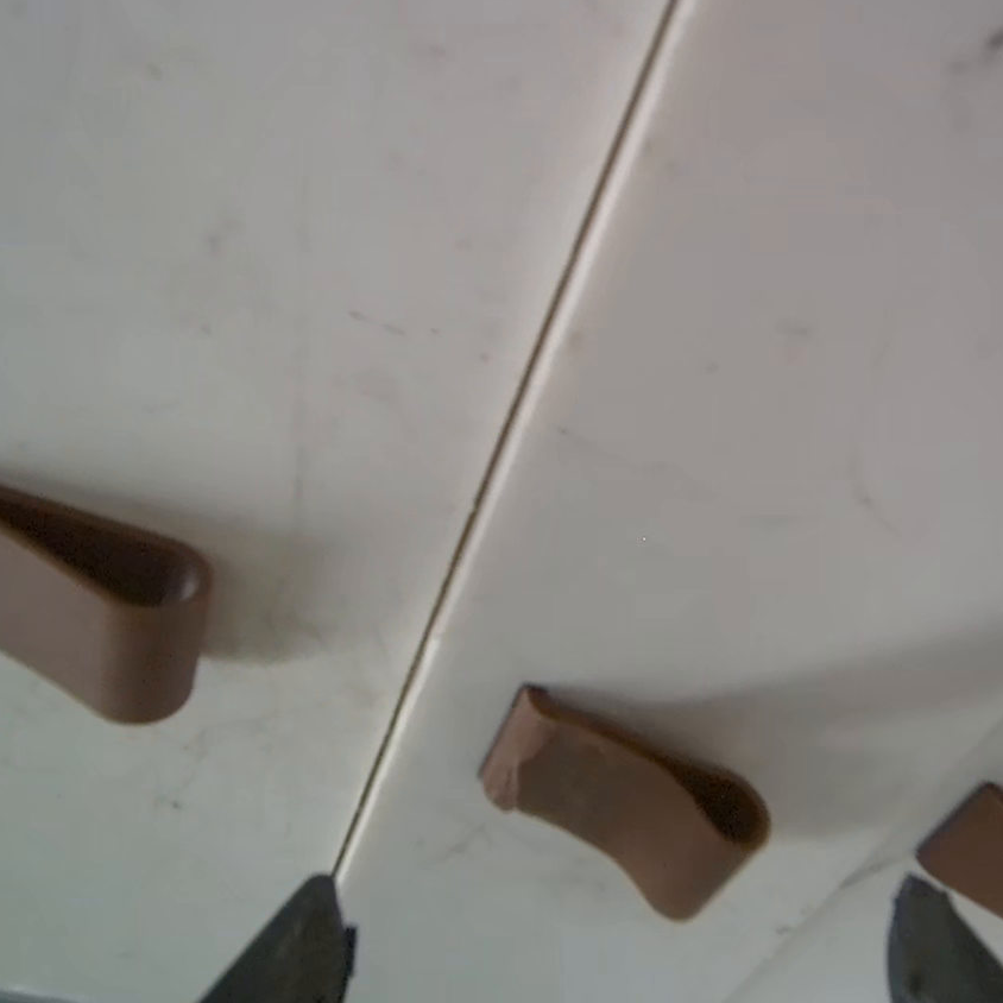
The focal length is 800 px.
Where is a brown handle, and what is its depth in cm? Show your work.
Position in the image: (70, 586)
Edges: (20, 662), (71, 507)
Size in pixels = √((71 − 20)² + (662 − 507)²) = 163 px
Actual size ≈ 2.0 cm
Depth = focal length × actual size ÷ size in pixels = 800 × 2.0 ÷ 163 = 9.8 cm
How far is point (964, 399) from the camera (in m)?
0.083
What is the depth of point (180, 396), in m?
0.086
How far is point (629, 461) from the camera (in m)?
0.089
